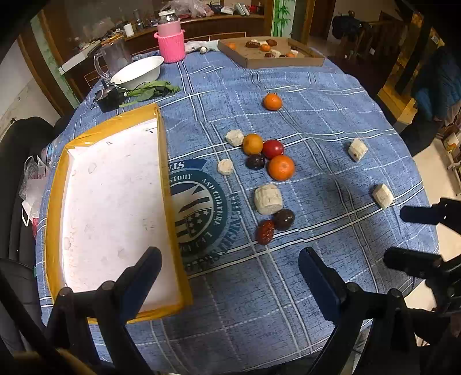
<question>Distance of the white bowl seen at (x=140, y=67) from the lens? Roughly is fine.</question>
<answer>~345mm</answer>
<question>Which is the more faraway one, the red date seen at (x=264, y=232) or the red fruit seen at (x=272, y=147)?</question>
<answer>The red fruit</answer>
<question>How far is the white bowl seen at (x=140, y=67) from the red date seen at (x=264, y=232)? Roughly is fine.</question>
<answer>~517mm</answer>
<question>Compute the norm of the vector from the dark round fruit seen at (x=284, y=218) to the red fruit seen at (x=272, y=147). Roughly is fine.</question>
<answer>~100mm</answer>
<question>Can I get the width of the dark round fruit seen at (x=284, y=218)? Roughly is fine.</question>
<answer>~25mm</answer>
